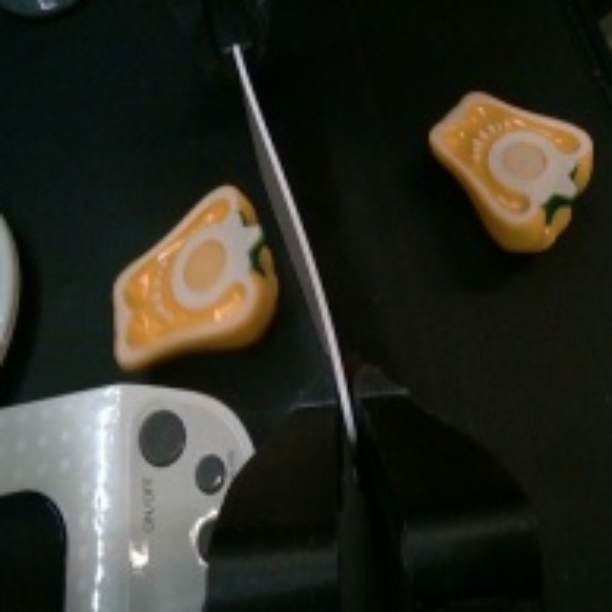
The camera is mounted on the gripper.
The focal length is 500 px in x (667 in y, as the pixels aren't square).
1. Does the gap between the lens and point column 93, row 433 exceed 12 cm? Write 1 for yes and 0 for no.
1
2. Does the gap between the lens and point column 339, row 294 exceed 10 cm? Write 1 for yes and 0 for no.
1
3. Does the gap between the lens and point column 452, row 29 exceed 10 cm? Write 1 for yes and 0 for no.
1
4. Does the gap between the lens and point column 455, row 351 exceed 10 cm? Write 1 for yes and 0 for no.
1
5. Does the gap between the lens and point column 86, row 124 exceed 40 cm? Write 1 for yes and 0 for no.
0
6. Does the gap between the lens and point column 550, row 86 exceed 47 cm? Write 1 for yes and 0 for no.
0
